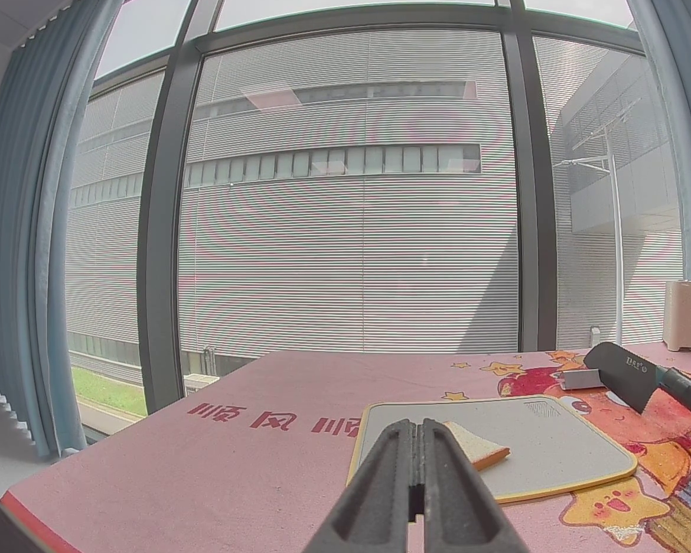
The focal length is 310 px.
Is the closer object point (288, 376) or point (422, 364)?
point (288, 376)

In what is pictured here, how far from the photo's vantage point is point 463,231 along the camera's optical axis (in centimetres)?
100.6

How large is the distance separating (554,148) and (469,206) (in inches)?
15.38

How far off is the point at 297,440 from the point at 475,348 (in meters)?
0.856

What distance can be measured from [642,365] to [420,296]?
792mm

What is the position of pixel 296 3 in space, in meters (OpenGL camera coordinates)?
(-0.292, 1.285, -1.181)

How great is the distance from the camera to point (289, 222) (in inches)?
45.72

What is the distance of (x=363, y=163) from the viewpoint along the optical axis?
1.090m

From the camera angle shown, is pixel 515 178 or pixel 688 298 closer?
pixel 688 298

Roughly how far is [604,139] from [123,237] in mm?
2127

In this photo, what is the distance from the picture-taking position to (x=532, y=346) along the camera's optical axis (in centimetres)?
87.0

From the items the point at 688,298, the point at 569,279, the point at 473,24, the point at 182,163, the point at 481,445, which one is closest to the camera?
the point at 481,445

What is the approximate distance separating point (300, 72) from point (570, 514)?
1481mm

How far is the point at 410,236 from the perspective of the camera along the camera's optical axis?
1051 millimetres

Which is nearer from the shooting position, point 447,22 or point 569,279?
point 569,279

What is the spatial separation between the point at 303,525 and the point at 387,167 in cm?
106.7

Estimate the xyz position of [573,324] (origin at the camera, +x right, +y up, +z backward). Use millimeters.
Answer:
(776, -173, -875)

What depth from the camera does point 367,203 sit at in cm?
108.8

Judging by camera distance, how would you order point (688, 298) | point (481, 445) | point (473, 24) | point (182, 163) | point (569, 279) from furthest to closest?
point (182, 163) > point (473, 24) > point (569, 279) > point (688, 298) > point (481, 445)

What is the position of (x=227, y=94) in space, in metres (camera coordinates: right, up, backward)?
(-0.557, 0.803, -1.250)

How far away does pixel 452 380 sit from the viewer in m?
0.474

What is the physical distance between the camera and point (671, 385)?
20.3cm

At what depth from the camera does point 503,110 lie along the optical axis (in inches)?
37.79
